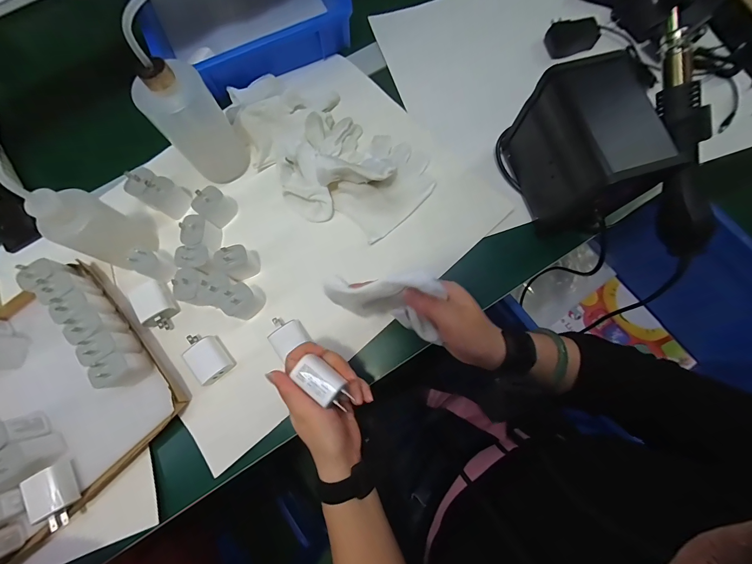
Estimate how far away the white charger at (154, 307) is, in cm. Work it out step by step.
Opposite edges: (144, 282), (170, 329)
Real size ≈ 7.1 cm
Apparent size = sqrt((170 - 144)^2 + (329 - 282)^2) = 54 px
Focal length ≈ 330 px
Depth = focal length * real size / apparent size = 330 * 7.1 / 54 = 43.4 cm
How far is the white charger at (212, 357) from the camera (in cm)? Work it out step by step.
Opposite edges: (189, 334), (219, 378)
Real size ≈ 6.6 cm
Apparent size = sqrt((219 - 189)^2 + (378 - 334)^2) = 53 px
Depth = focal length * real size / apparent size = 330 * 6.6 / 53 = 41.1 cm
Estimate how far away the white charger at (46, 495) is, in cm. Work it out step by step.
Opposite edges: (43, 469), (61, 526)
Real size ≈ 6.7 cm
Apparent size = sqrt((61 - 43)^2 + (526 - 469)^2) = 60 px
Depth = focal length * real size / apparent size = 330 * 6.7 / 60 = 36.9 cm
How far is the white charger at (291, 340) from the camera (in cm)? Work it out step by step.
Opposite edges: (274, 318), (283, 365)
Real size ≈ 6.1 cm
Apparent size = sqrt((283 - 274)^2 + (365 - 318)^2) = 48 px
Depth = focal length * real size / apparent size = 330 * 6.1 / 48 = 41.9 cm
